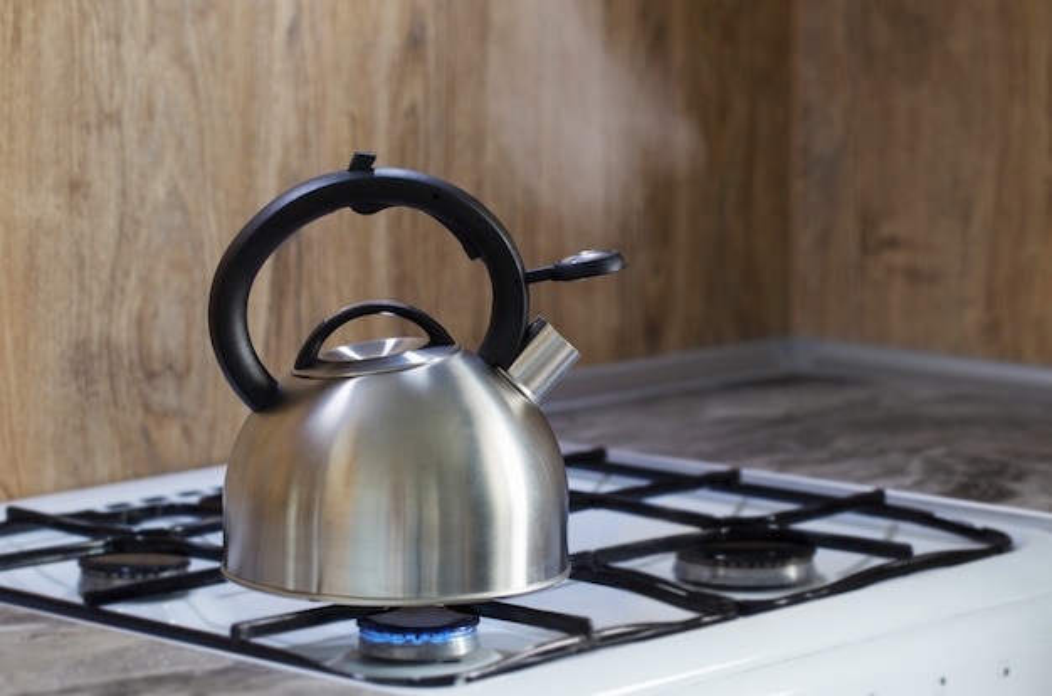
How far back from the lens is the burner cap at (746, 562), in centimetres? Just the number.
175.6
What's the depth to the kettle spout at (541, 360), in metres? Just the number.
1.661
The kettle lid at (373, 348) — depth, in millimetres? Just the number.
1655
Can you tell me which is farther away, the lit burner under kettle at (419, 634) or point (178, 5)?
point (178, 5)
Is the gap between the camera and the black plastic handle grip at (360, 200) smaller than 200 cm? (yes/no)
yes
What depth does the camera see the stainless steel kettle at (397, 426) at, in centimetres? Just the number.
157.4
